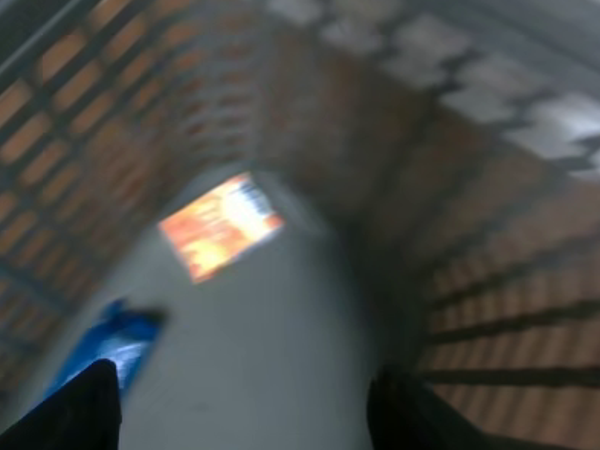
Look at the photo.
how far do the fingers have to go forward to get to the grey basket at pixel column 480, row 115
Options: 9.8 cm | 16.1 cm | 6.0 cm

16.1 cm

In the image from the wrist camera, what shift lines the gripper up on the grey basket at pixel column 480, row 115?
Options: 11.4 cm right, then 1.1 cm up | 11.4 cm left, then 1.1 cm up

11.4 cm right, then 1.1 cm up

